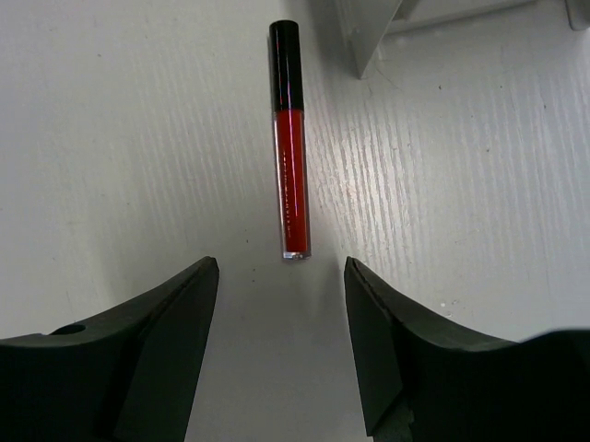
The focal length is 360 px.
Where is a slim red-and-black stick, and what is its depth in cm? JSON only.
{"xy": [291, 138], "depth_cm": 16.0}
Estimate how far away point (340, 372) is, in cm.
17.4
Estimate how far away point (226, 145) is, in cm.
16.8
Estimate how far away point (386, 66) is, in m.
0.17
